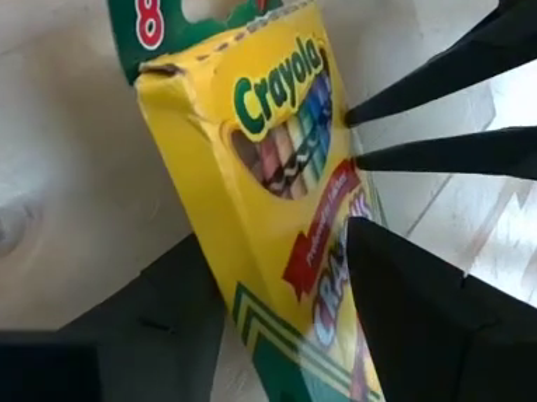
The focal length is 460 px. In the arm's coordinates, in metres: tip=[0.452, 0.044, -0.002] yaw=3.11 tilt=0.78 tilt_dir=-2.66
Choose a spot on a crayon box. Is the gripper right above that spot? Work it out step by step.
Crayon box: pixel (261, 178)
Going straight down, the gripper lands at: (292, 233)
Error right in the image ≈ -0.022 m
Error up in the image ≈ 0.014 m
Image right, in the arm's axes = (cos(yaw), sin(yaw)) = (cos(3.11), sin(3.11)) = (-1.000, 0.032)
Image up, in the arm's axes = (-sin(yaw), cos(yaw)) = (-0.032, -1.000)
Move = error right · image right + error up · image up = -0.022 · (-1.000, 0.032) + 0.014 · (-0.032, -1.000) = (0.022, -0.015) m
Target = tip + move = (0.452, 0.044) + (0.022, -0.015) = (0.474, 0.029) m
Length of the move = √(0.022² + (-0.015)²) = 0.027 m
Lined up (within 0.02 m)? 0.027 ≥ 0.02, so no
